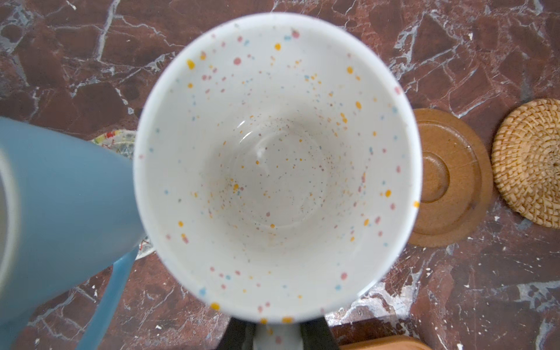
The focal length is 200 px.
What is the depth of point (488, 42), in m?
0.184
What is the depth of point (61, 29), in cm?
18.3
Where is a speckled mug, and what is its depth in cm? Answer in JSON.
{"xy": [278, 153], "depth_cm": 13.3}
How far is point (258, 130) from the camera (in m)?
0.128
